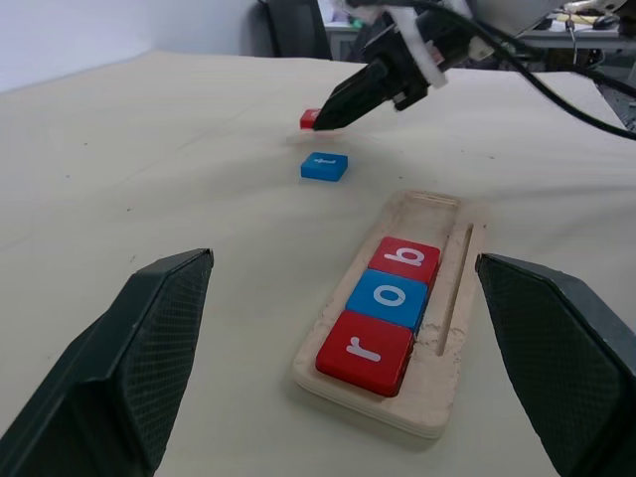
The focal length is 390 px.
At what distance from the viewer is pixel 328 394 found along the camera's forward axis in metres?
0.147

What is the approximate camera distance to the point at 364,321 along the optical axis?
16.3cm

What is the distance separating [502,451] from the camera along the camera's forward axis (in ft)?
0.428

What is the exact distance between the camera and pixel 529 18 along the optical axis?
241 millimetres

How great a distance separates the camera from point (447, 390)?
0.143 m

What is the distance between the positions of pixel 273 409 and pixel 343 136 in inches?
11.39

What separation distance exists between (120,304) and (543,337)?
0.256 feet

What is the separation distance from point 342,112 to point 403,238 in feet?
0.515

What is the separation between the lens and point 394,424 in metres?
0.138

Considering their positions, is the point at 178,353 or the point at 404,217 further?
the point at 404,217

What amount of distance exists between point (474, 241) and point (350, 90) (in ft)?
0.564

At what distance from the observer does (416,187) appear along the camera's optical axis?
0.292m

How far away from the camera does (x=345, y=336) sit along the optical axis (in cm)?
15.6

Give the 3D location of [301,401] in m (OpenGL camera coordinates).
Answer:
(-0.007, -0.063, -0.151)

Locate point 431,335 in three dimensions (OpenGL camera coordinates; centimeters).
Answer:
(4.8, -4.0, -16.5)

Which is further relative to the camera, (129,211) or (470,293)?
(129,211)

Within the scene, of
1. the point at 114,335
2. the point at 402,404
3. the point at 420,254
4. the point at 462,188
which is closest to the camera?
the point at 114,335

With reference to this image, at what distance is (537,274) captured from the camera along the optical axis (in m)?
0.076

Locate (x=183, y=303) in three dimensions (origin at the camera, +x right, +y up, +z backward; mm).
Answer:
(-27, -13, -78)

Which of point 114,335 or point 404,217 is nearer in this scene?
point 114,335

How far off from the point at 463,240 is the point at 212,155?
0.234 meters

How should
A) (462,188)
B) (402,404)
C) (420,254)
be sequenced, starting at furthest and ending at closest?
(462,188) > (420,254) > (402,404)

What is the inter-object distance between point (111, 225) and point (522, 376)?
0.836ft
